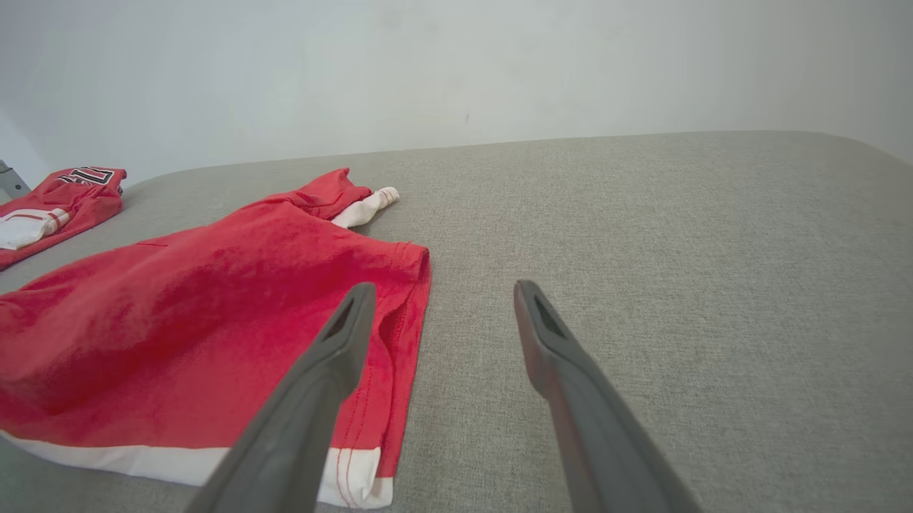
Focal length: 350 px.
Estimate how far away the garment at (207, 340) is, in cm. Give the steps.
Actual size: about 14.6 cm
Edges: (187, 483), (225, 218)
Size in pixels = sqrt((225 - 187)^2 + (483 - 218)^2) = 268 px
Depth = focal length * actual size / size in pixels = 350 * 14.6 / 268 = 19.1 cm
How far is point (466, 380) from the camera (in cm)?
17.7
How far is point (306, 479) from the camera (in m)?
0.06
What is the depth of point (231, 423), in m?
0.18
